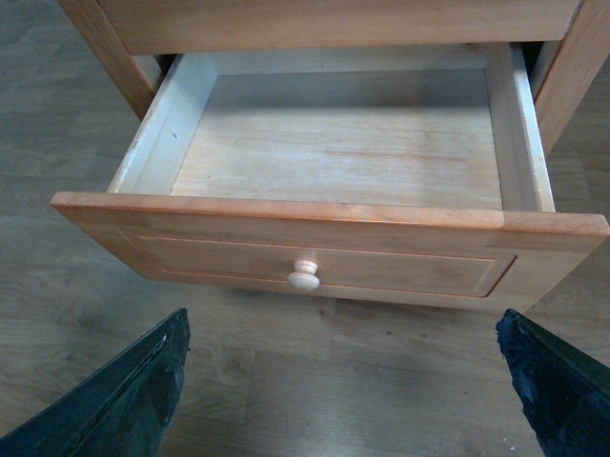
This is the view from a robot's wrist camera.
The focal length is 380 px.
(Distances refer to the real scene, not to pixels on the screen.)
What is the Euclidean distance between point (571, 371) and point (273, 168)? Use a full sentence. The real-world distance between point (571, 371) and point (273, 168) is approximately 34.8 cm.
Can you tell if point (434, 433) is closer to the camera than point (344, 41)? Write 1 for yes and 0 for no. 0
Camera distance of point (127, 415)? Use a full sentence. From where the picture was taken, point (127, 415) is about 7.3 cm away.
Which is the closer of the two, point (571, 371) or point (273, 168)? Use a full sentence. Of point (571, 371) and point (273, 168), the lower depth value goes to point (571, 371).
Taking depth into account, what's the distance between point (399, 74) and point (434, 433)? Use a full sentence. The segment joining point (399, 74) and point (434, 433) has a length of 47.3 cm.
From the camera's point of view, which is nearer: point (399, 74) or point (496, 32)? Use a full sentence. Between point (399, 74) and point (496, 32), the one that comes first in depth is point (496, 32).
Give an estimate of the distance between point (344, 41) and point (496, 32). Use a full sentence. Measured point to point, point (344, 41) and point (496, 32) are 11.4 cm apart.
